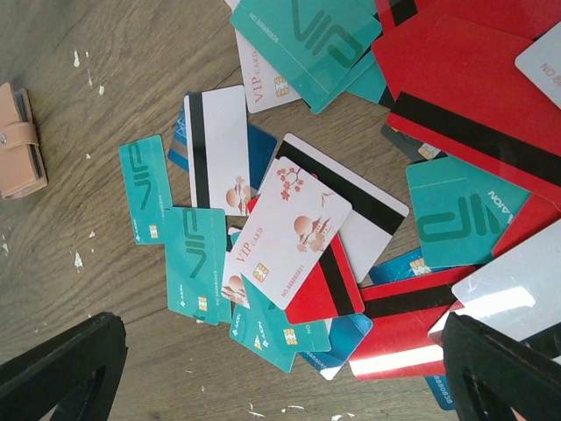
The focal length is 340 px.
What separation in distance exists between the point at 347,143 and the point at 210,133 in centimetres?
9.9

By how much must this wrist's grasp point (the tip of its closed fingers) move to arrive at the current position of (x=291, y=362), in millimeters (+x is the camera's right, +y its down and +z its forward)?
(7, 69, 136)

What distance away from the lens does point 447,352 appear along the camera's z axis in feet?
0.31

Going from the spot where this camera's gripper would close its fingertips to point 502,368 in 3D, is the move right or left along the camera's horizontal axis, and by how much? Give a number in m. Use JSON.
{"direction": "right", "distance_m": 0.045}

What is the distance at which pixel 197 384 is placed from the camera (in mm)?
284

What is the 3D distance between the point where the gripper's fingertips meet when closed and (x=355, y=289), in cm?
11.2

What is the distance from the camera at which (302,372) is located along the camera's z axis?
0.23m

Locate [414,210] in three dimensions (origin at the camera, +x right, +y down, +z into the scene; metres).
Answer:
(0.070, 0.000, 0.177)

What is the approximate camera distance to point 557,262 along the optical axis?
147 mm

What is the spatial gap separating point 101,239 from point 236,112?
0.20 m

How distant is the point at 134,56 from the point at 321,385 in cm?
28.0

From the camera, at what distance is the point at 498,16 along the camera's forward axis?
0.481 ft

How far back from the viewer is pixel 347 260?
0.20m

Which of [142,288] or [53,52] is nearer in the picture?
[142,288]

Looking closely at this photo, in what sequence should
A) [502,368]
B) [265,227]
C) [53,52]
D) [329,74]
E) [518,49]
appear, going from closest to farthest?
[502,368] → [518,49] → [329,74] → [265,227] → [53,52]

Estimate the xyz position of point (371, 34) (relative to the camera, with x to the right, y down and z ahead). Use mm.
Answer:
(47, -90, 174)

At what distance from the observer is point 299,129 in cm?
20.5

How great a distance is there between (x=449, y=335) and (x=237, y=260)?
0.16 m

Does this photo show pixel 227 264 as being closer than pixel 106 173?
Yes

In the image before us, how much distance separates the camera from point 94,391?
0.269 feet

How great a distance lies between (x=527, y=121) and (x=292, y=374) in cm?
19.9

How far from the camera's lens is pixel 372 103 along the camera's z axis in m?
0.18

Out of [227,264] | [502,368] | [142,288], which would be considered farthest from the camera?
[142,288]

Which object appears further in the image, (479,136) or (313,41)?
(313,41)

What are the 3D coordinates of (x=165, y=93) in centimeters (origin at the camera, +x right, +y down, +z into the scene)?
(-8.6, -8.8, 25.7)

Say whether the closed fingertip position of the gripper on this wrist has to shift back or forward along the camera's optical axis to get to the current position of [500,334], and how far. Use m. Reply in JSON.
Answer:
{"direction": "back", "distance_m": 0.017}

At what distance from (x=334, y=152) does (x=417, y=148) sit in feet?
0.15
